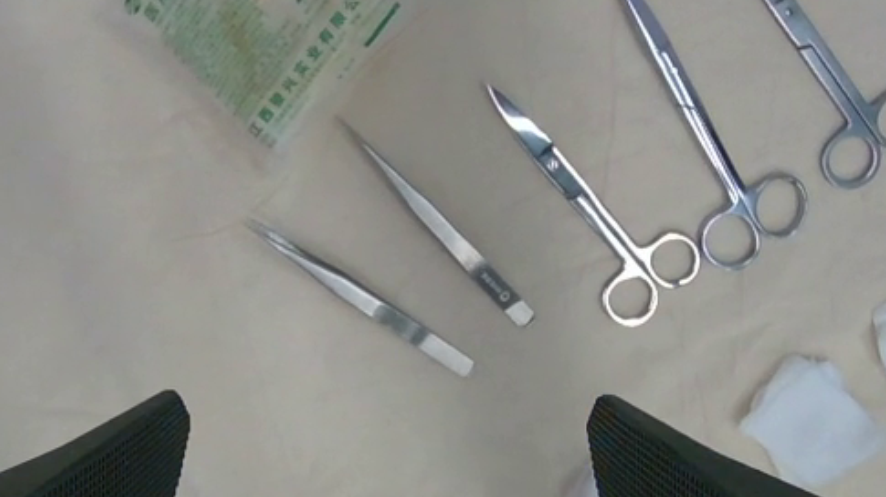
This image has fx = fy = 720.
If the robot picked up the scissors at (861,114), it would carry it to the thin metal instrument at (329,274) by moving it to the left in the frame.
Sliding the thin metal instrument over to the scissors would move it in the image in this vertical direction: up.
